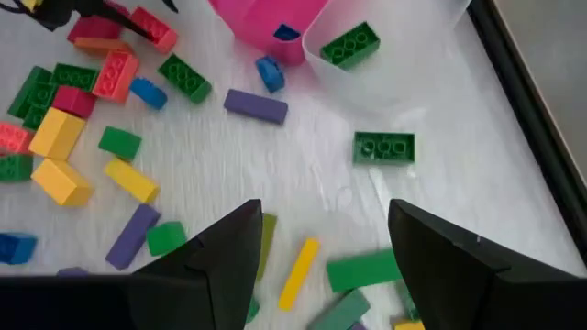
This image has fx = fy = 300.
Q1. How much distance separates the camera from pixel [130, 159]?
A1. 39 cm.

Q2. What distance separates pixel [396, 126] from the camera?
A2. 35 cm.

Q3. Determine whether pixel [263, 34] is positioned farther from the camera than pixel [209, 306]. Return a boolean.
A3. True

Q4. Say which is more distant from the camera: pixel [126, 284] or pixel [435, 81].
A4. Pixel [435, 81].

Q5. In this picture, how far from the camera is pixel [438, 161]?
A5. 34 cm.

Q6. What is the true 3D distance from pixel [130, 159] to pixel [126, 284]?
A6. 40 cm.

